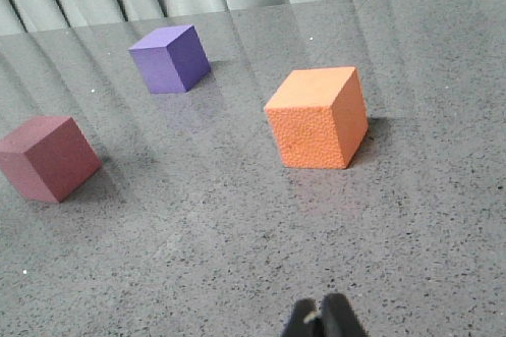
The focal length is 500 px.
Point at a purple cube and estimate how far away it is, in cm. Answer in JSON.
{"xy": [169, 56], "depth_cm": 57.5}
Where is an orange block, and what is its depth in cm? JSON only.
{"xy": [316, 112], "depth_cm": 37.8}
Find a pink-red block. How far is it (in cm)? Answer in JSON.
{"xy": [47, 158], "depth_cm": 45.3}
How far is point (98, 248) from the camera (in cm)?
40.2
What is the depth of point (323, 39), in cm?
62.7
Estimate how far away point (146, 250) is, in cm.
38.5
